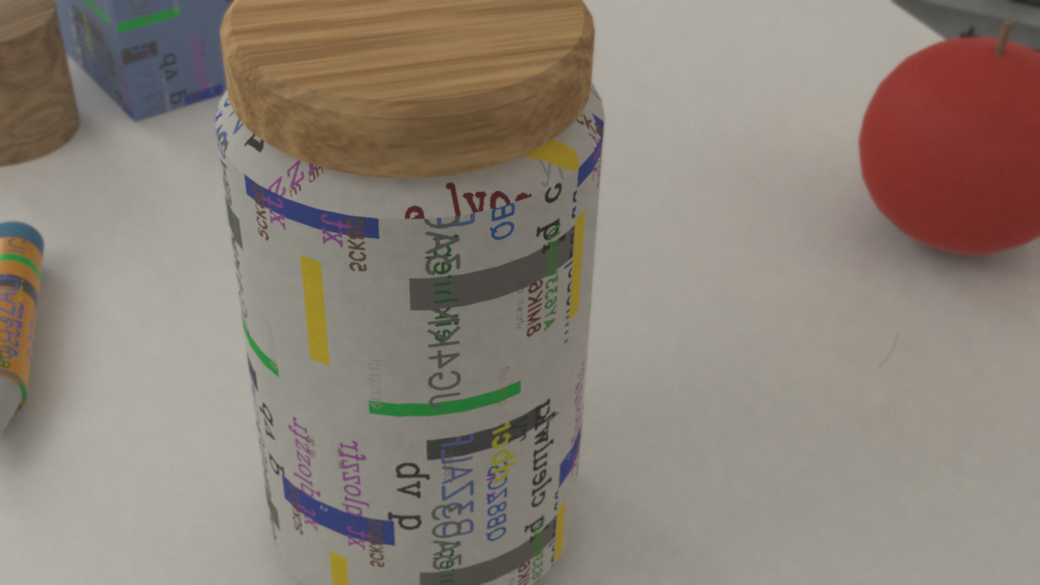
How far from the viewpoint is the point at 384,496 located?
0.862 feet

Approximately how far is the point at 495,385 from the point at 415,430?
0.058 feet

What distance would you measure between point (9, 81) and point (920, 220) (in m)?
0.290

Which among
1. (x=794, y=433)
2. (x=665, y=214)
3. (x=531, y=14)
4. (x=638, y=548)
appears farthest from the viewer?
(x=665, y=214)

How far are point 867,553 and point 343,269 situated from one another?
158mm

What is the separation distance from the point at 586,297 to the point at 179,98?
0.837 feet

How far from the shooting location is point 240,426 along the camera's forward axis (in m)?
0.343

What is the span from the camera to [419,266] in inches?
8.93

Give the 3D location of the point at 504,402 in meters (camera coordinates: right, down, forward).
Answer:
(-0.003, 0.021, 0.254)

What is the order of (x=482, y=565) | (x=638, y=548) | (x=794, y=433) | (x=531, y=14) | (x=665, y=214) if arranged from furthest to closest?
(x=665, y=214) → (x=794, y=433) → (x=638, y=548) → (x=482, y=565) → (x=531, y=14)

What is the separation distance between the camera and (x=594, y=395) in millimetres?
356

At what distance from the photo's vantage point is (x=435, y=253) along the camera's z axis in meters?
0.226

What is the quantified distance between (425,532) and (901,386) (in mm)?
158

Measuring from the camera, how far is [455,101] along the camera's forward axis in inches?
8.39

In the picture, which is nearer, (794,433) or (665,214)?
(794,433)

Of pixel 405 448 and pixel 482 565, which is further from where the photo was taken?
pixel 482 565

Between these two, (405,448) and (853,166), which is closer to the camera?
(405,448)

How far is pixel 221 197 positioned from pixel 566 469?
0.190m

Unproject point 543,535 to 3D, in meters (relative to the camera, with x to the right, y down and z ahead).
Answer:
(0.005, 0.054, 0.289)

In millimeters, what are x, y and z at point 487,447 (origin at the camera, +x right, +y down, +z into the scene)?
(-7, 31, 259)

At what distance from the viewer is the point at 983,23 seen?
1.831 metres

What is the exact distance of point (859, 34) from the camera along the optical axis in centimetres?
53.0

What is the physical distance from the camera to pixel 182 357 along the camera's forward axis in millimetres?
364
